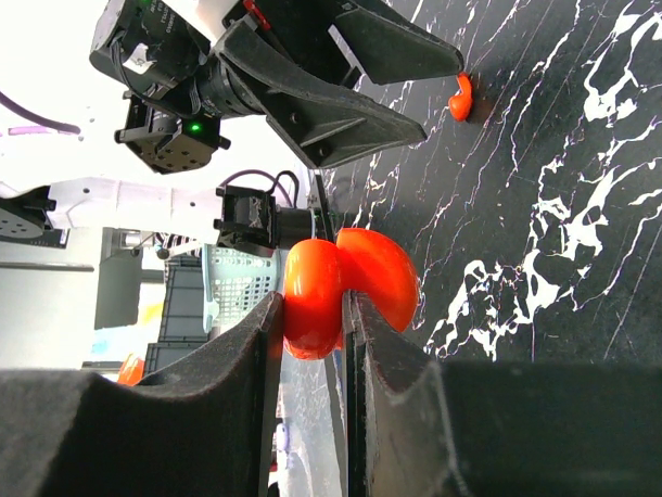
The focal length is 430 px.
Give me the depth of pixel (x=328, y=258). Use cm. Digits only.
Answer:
14.1
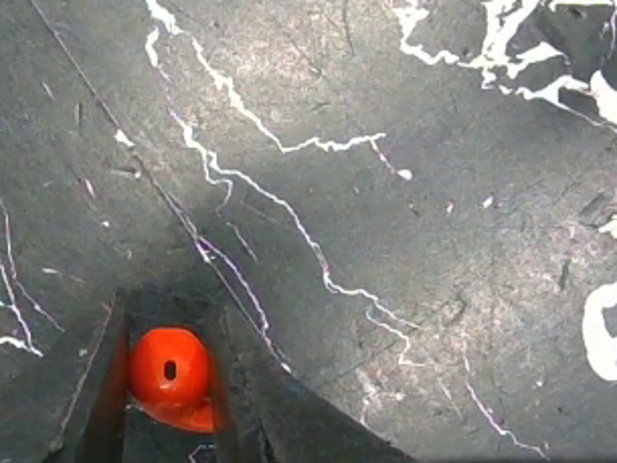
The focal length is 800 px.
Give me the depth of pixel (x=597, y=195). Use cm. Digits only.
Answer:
17.3
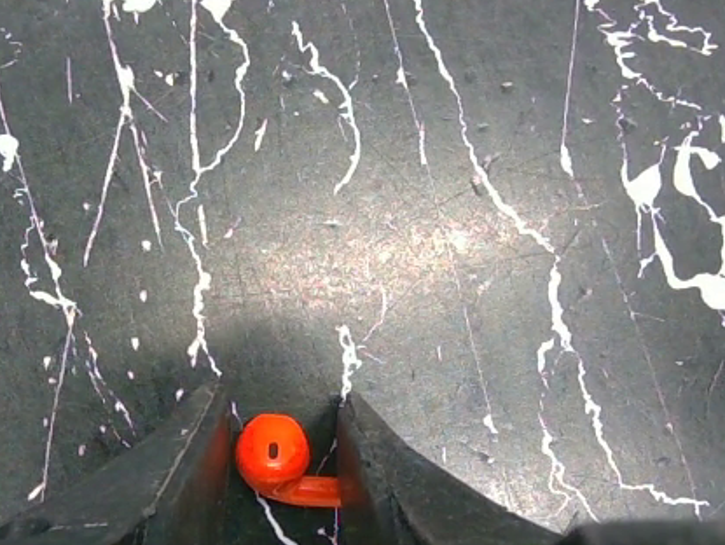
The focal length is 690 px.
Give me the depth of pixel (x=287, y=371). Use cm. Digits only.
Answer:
15.0
